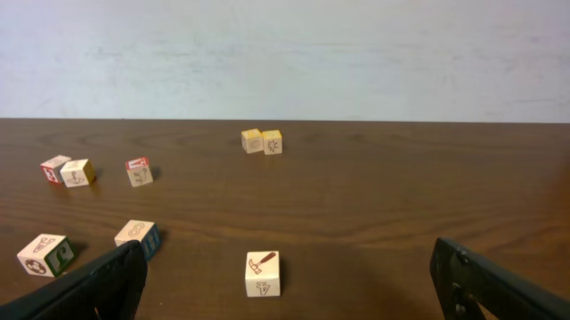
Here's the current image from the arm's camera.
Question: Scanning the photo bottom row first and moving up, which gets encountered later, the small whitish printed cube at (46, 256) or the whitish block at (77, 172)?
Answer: The whitish block

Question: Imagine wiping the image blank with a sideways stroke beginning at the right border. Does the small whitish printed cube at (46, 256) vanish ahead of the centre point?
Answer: No

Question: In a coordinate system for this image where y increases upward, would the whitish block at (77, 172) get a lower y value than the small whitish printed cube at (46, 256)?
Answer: No

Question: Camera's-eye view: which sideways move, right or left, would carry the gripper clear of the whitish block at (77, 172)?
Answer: Right

